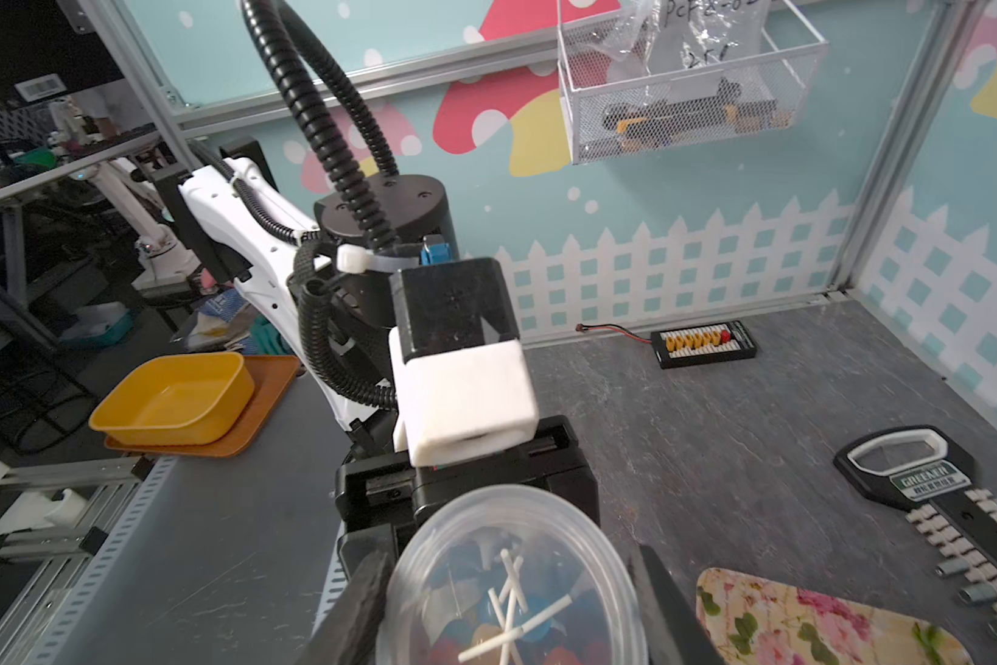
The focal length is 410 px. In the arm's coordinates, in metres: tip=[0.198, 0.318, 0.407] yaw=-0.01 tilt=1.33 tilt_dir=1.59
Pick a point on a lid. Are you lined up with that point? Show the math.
Lid: pixel (510, 570)
Going straight down, the gripper lands at: (499, 587)
Error right in the picture: about 0.003 m
Error up in the picture: about 0.001 m
Picture right, in the arm's axes = (cos(yaw), sin(yaw)) = (cos(-0.01), sin(-0.01)) = (1.000, -0.010)
Picture up, in the arm's axes = (-sin(yaw), cos(yaw)) = (0.010, 1.000)
Move = error right * picture right + error up * picture up = 0.003 * (1.000, -0.010) + 0.001 * (0.010, 1.000) = (0.003, 0.001) m
New position = tip + move = (0.198, 0.318) + (0.003, 0.001) = (0.201, 0.319) m
Distance to move = sqrt(0.003^2 + 0.001^2) = 0.003 m
Lined up (within 0.02 m)? 0.003 < 0.02, so yes
